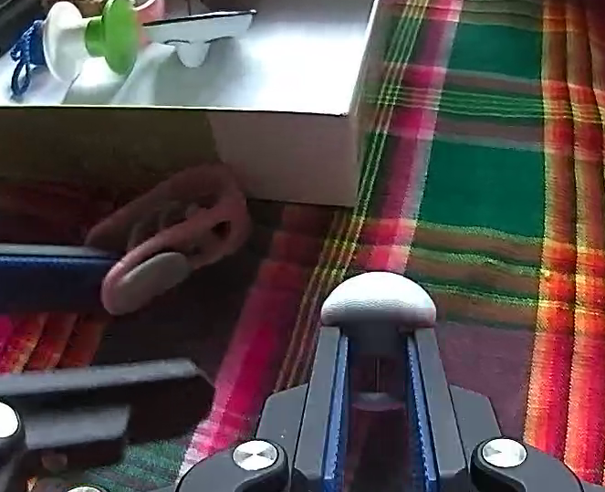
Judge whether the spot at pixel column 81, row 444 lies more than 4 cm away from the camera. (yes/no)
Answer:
Yes.
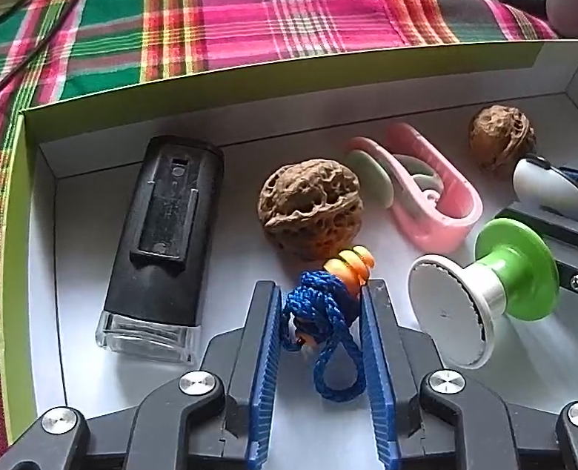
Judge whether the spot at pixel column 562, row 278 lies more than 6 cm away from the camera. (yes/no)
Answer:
Yes.
